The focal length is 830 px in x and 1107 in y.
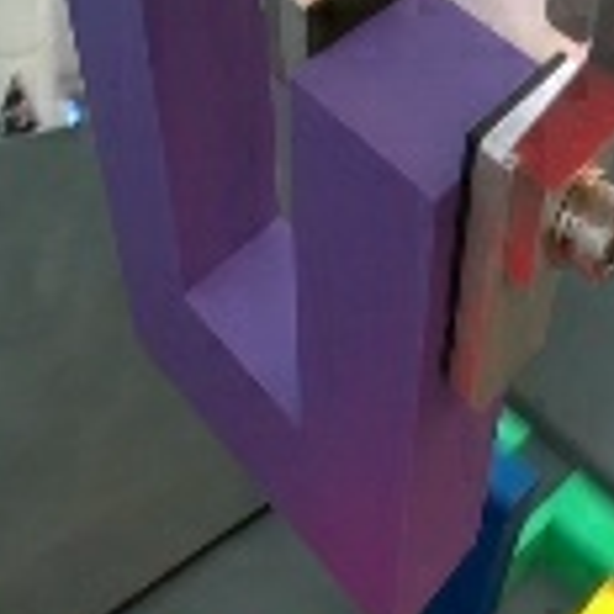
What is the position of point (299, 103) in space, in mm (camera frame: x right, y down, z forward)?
(-1, -23, 131)

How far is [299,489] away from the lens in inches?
7.30

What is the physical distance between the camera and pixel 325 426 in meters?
0.164

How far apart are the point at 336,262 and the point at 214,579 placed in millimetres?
394

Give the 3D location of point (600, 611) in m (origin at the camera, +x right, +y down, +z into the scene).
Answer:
(0.179, 0.138, 0.481)

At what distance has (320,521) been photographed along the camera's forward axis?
0.182 m

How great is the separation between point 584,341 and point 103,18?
1.820 ft

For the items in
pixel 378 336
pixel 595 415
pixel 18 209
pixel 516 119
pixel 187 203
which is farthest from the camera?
pixel 595 415

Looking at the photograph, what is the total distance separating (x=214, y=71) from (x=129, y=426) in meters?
0.338

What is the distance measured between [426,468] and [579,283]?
1.839 feet

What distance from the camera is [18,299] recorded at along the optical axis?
46.2 cm

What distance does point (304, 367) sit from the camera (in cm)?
16.1

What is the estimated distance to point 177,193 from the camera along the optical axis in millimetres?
182

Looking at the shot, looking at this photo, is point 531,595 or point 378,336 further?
point 531,595

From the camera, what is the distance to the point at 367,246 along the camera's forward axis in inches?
5.14

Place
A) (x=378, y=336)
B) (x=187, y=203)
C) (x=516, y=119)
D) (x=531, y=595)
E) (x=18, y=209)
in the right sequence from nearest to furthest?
(x=516, y=119) → (x=378, y=336) → (x=187, y=203) → (x=18, y=209) → (x=531, y=595)

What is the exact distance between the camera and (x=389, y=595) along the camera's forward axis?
17.0 centimetres

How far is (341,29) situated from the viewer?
0.136 m

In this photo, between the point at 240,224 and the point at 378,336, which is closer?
the point at 378,336

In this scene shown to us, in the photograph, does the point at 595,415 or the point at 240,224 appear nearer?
the point at 240,224

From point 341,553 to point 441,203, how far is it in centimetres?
8.3

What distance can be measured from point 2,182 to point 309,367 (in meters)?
0.352

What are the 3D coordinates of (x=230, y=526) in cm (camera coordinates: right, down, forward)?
(-4.9, 10.6, 52.6)
